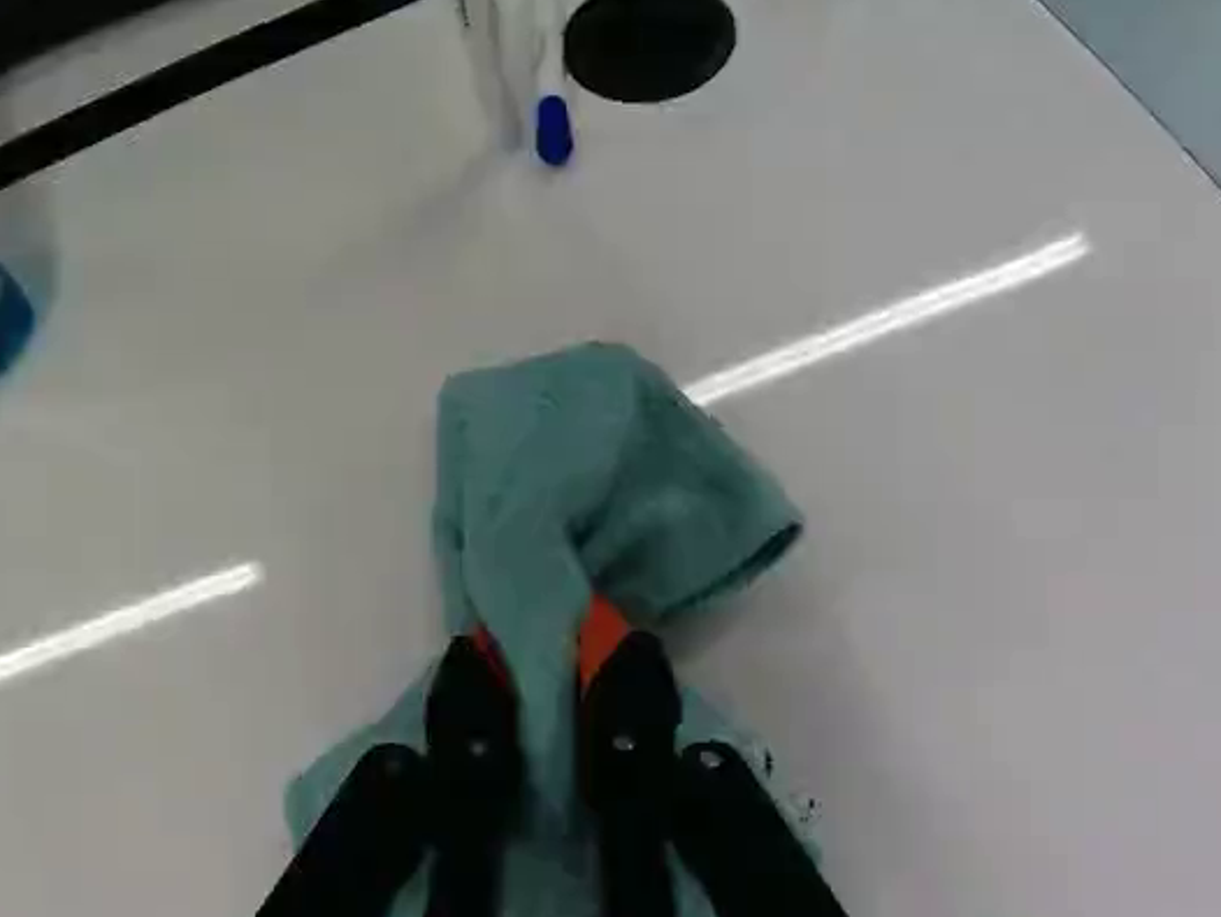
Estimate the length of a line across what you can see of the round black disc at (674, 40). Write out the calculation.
Real size ≈ 8.8 cm
Opposite edges: (565, 40), (734, 40)
Size in pixels = 734 − 565 = 169 px
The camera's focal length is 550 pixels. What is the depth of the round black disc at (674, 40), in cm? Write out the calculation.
Depth = focal length × real size / size in pixels = 550 × 8.8 / 169 = 28.6 cm
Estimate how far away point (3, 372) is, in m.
0.279
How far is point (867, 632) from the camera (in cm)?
20.3
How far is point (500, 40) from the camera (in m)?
0.236
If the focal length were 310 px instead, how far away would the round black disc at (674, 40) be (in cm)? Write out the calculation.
Depth = focal length × real size / size in pixels = 310 × 8.8 / 169 = 16.1 cm
